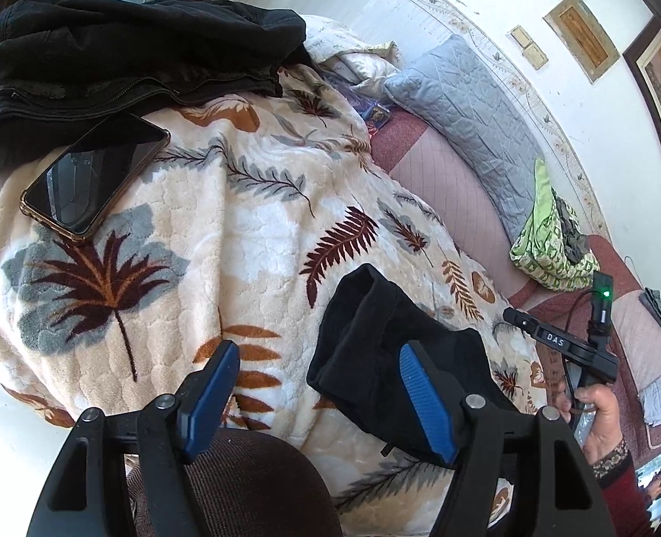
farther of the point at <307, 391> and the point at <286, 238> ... the point at <286, 238>
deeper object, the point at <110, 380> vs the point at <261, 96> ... the point at <261, 96>
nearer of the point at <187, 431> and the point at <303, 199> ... the point at <187, 431>
